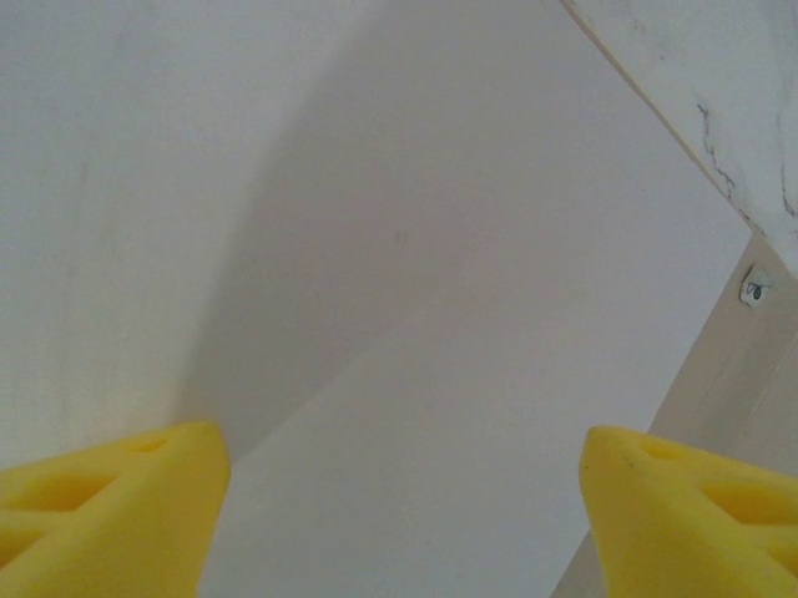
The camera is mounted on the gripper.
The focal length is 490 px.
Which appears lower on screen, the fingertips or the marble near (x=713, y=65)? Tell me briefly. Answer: In the photo, the fingertips appear lower than the marble near (x=713, y=65).
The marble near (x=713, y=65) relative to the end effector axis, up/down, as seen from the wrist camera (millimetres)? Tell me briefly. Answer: Just 63 mm up.
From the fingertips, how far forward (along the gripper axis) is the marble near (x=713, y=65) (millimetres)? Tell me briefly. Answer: Estimated 73 mm.
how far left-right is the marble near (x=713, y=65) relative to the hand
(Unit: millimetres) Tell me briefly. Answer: 80 mm right, more or less.
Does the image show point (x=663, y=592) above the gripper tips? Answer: No.
